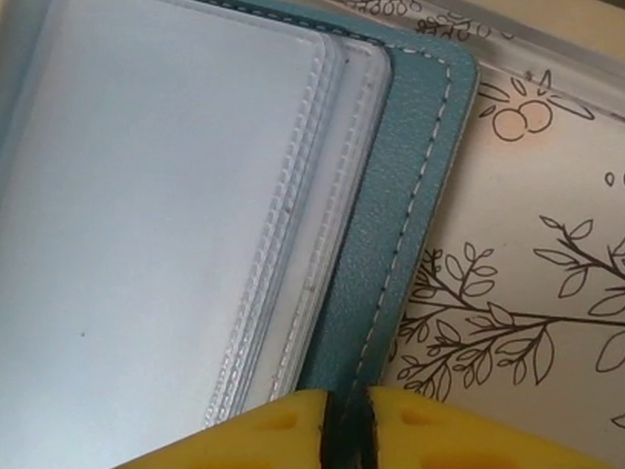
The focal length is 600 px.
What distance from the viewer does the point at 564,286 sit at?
87 millimetres

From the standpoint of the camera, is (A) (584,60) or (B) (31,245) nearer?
(A) (584,60)

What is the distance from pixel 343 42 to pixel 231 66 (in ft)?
0.06

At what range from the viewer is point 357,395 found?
0.09 metres

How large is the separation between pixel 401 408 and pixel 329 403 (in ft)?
0.04

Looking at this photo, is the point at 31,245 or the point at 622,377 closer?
the point at 622,377

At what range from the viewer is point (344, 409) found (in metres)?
0.10

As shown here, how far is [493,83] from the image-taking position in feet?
0.29

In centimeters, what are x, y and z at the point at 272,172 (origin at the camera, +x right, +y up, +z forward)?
(-0.6, 0.9, 9.0)

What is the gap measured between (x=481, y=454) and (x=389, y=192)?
37 millimetres

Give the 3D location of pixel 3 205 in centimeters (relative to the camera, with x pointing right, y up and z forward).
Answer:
(-5.6, 0.5, 11.1)

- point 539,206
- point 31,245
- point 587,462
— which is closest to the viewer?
point 587,462

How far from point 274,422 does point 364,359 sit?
0.02 m

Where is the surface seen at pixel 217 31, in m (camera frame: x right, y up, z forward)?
(-0.015, 0.032, 0.094)

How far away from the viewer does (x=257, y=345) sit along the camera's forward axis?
9.3 centimetres

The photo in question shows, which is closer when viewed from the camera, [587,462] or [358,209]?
[587,462]

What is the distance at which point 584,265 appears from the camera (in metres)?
0.09

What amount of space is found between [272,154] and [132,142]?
2.6 centimetres

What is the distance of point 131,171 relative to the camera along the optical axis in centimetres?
10.0

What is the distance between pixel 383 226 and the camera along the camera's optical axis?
8.9 cm

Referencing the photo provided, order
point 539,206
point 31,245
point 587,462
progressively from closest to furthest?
point 587,462 → point 539,206 → point 31,245

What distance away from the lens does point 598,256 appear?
0.278ft

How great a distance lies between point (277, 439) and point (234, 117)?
4.7 cm
